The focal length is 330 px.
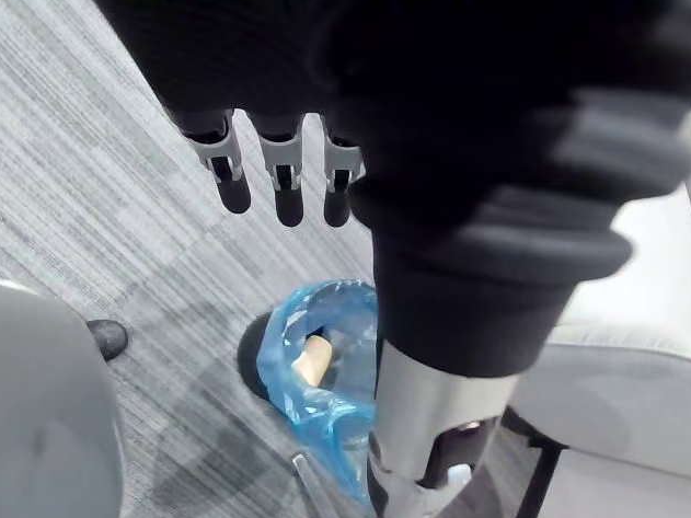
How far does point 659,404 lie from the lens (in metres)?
0.48

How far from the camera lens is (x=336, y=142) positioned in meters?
0.12

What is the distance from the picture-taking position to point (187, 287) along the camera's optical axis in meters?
0.56

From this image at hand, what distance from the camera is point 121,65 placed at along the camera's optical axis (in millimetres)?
559

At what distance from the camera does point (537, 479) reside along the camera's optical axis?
88.1cm

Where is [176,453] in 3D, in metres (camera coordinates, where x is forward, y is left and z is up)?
(0.516, 0.267, -0.309)

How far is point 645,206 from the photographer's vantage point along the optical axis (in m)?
0.57

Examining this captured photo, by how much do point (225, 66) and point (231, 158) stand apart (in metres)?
0.09

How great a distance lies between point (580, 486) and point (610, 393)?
505mm

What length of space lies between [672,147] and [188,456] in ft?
2.15

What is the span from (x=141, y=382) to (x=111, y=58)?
0.52 m

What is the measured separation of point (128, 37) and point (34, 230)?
1.871 ft

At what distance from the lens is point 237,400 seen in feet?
1.87

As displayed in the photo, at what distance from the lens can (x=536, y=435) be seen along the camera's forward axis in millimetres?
927

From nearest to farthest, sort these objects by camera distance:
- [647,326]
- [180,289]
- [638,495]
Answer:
[647,326]
[180,289]
[638,495]

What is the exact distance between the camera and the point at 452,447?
0.08 m

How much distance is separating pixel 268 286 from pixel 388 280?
582mm

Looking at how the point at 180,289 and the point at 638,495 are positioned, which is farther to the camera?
the point at 638,495

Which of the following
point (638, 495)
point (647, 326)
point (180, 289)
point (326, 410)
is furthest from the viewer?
point (638, 495)

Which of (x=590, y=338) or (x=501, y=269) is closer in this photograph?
(x=501, y=269)

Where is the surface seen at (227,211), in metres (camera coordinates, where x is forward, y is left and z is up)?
(0.610, 0.216, 0.085)

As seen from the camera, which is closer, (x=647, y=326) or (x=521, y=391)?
(x=647, y=326)

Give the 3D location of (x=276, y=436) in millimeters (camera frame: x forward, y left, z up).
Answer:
(595, 126, -326)
